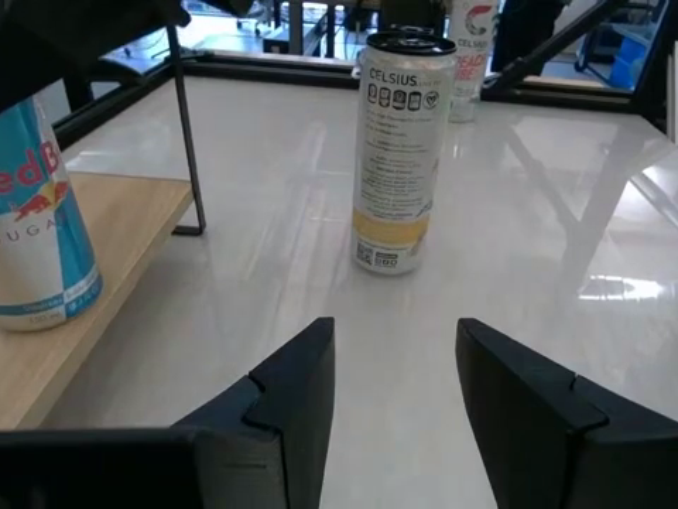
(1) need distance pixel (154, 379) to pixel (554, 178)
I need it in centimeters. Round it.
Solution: ~44 centimeters
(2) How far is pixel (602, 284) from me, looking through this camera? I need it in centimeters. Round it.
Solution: ~35 centimeters
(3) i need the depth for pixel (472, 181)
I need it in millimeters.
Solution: ~478 millimeters
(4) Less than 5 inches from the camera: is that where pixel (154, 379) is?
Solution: no
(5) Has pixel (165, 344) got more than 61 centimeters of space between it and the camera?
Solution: no
